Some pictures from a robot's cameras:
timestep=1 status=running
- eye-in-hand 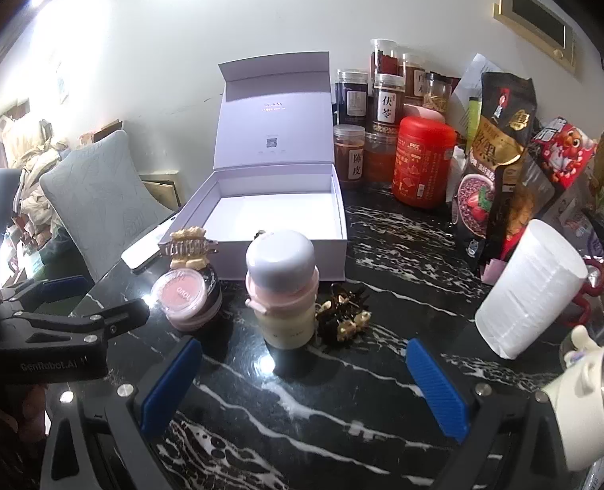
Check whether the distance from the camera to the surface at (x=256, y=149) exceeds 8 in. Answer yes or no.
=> Yes.
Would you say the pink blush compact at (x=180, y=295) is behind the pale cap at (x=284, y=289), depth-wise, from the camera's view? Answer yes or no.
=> Yes.
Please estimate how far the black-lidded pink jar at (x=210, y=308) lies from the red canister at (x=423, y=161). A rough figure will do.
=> About 14 in.
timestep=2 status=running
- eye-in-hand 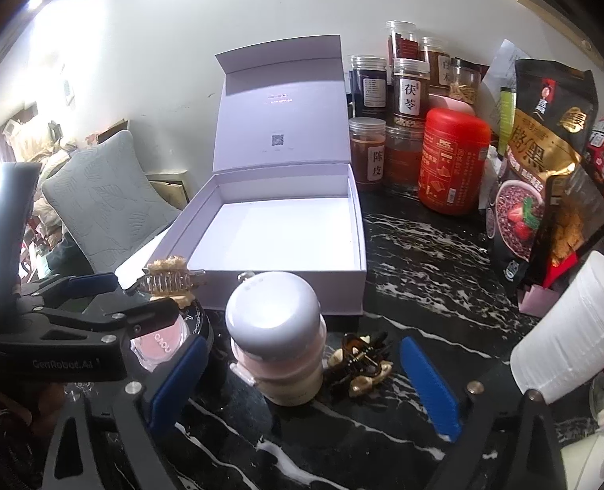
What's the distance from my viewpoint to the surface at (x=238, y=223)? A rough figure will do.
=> About 14 in.
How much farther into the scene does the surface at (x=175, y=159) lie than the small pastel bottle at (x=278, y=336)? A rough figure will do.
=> About 30 in.
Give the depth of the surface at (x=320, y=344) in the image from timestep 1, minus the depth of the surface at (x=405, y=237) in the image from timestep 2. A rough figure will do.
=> -3 in.
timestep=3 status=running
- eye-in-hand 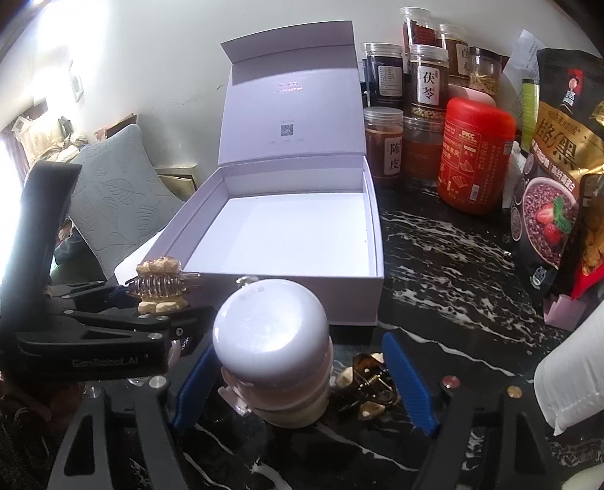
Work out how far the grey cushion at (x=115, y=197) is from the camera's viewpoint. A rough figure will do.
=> About 27 in.
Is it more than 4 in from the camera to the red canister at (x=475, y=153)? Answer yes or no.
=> Yes.
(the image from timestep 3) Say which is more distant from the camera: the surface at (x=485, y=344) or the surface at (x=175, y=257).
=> The surface at (x=175, y=257).
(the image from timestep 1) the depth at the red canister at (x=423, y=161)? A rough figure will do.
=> About 14 in.
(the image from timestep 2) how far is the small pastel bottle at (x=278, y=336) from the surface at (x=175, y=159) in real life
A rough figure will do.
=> About 39 in.
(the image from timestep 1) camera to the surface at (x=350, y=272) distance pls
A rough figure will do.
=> About 11 in.
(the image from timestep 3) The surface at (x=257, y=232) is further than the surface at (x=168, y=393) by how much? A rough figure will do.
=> About 9 in.
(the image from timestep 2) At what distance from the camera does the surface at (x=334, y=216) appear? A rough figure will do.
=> About 13 in.
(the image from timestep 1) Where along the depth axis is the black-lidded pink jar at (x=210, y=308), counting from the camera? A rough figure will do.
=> About 8 in.
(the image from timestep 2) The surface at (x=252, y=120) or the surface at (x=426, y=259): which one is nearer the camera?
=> The surface at (x=426, y=259).
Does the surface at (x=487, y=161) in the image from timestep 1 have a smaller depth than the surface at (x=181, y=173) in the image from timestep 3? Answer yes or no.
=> Yes.
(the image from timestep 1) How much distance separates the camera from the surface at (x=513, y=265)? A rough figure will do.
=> About 6 in.
